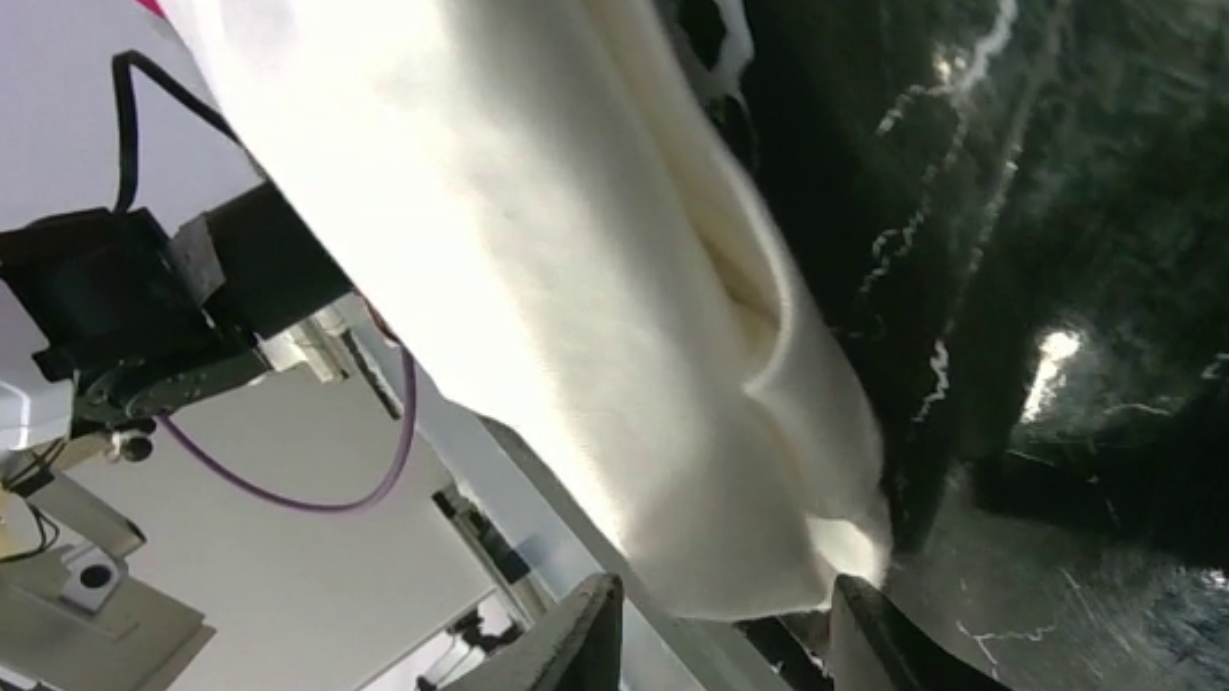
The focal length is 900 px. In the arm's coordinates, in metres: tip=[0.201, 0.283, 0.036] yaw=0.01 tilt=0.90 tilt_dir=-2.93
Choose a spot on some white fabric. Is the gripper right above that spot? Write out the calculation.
White fabric: pixel (453, 83)
Where the gripper would land: (724, 588)
Error right in the image ≈ -0.040 m
Error up in the image ≈ 0.075 m
Image right, in the arm's axes = (cos(yaw), sin(yaw)) = (cos(0.01), sin(0.01)) = (1.000, 0.010)
Image up, in the arm's axes = (-sin(yaw), cos(yaw)) = (-0.010, 1.000)
Move = error right * image right + error up * image up = -0.040 * (1.000, 0.010) + 0.075 * (-0.010, 1.000) = (-0.041, 0.075) m
Target = tip + move = (0.201, 0.283) + (-0.041, 0.075) = (0.160, 0.358) m
Length of the move = sqrt((-0.041)^2 + 0.075^2) = 0.085 m
Lined up (within 0.02 m)? 0.085 >= 0.02, so no
